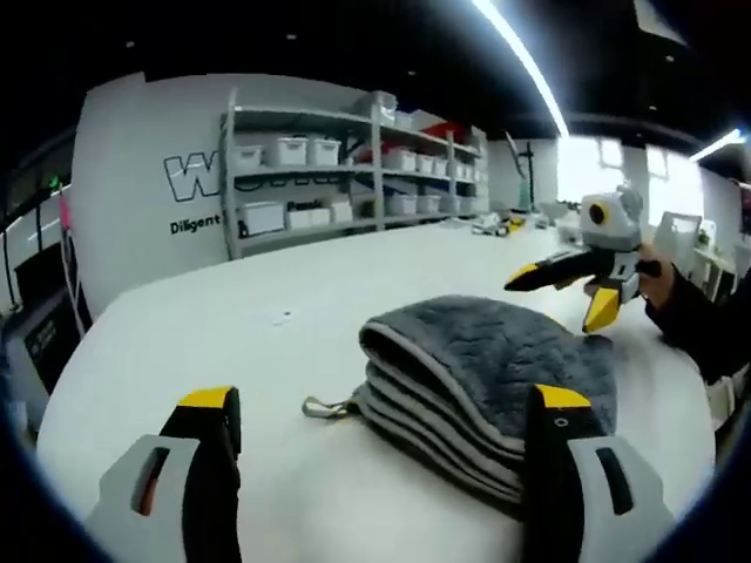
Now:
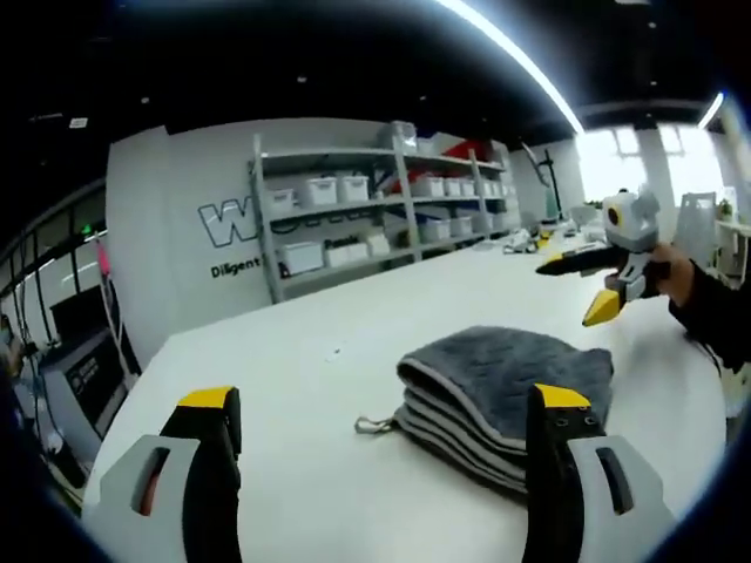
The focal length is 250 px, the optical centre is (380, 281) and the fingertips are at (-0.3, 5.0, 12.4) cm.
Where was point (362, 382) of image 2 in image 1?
[312, 353]
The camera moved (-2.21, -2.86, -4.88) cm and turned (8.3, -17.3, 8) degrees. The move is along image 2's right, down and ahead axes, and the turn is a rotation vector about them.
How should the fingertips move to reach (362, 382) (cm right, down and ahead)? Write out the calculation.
In image 1: (312, 353)
Lens distortion: too large to triangulate
Depth by eye ≈ 32.8 cm
Right of the camera ≈ -2.5 cm
Down from the camera ≈ 14.2 cm
From the fingertips = (right, down, depth) − fingertips = (-2.5, 14.2, 32.8) − (-0.3, 5.0, 12.4) = (-2.2, 9.2, 20.4) cm
Between the fingers? no
